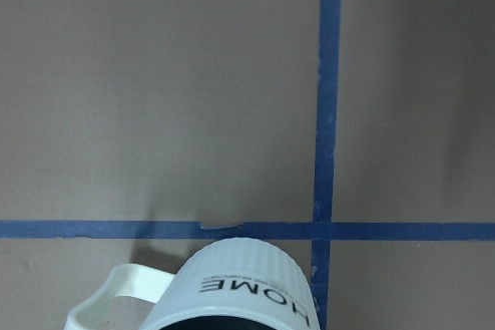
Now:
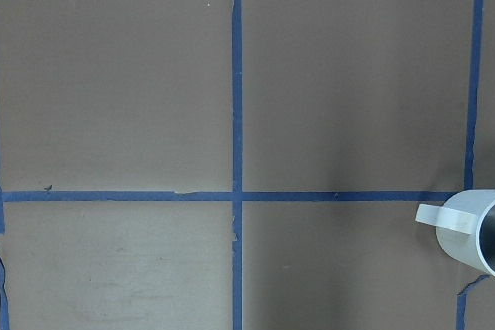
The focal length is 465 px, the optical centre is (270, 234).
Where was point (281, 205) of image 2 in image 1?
[403, 248]
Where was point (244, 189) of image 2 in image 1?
[335, 218]
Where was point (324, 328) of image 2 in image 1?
out of view
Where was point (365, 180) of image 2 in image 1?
out of view
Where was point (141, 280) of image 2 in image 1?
out of view
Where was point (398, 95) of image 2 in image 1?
out of view
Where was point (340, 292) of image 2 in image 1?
out of view
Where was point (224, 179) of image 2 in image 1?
[298, 199]
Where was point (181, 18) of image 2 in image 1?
out of view
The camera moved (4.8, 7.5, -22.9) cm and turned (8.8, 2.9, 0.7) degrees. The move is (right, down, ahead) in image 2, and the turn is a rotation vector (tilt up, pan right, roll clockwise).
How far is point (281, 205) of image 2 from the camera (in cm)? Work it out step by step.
Match in image 1: (403, 248)
Lens distortion: small
Corrected for the turn = (403, 248) rotated by (-8.8, -2.9, -0.7) degrees = (380, 318)
Shift in y = 318 − 205 = 113 px
Pixels from centre = 318 − 234 = 84 px
Depth = (focal length × move down − pixels from centre × move ahead) ÷ shift = (465 × 7.5 − 84 × (-22.9)) ÷ 113 = (3487.5 − (-1923.6)) ÷ 113 = 5411.1 ÷ 113 = 47.9 cm
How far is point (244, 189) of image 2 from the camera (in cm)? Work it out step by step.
Match in image 1: (335, 218)
Lens distortion: small
Corrected for the turn = (335, 218) rotated by (-8.8, -2.9, -0.7) degrees = (312, 289)
Shift in y = 289 − 189 = 100 px
Pixels from centre = 289 − 234 = 55 px
Depth = (focal length × move down − pixels from centre × move ahead) ÷ shift = (465 × 7.5 − 55 × (-22.9)) ÷ 100 = (3487.5 − (-1259.5)) ÷ 100 = 4747 ÷ 100 = 47.5 cm
